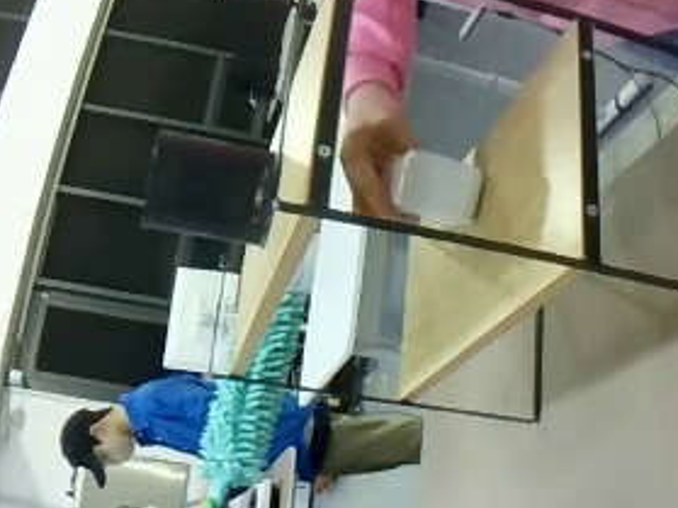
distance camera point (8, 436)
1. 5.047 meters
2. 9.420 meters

1.

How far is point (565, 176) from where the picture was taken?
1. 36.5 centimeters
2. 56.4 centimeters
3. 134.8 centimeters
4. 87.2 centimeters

2.

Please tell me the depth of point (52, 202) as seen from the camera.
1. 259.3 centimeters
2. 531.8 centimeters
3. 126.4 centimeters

2.

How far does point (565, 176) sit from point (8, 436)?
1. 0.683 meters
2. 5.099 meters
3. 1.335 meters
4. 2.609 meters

2.

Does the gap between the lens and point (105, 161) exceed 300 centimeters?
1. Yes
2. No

1.

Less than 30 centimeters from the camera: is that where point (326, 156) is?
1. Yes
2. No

2.

